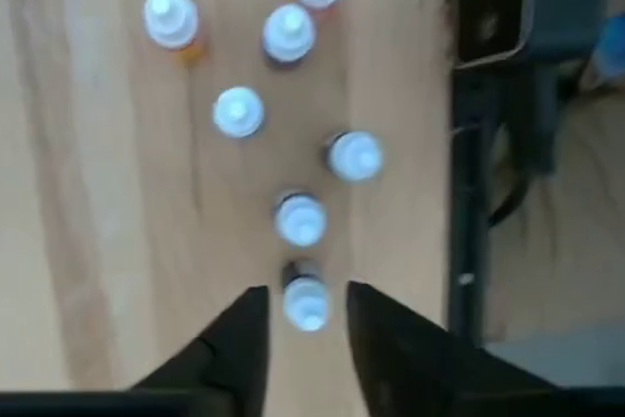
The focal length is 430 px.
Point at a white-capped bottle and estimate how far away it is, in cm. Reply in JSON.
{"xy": [171, 12], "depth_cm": 14.0}
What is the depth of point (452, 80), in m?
0.18
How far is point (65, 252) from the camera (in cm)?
19.7
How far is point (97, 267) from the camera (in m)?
0.20
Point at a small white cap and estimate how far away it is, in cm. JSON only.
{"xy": [239, 107], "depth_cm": 14.4}
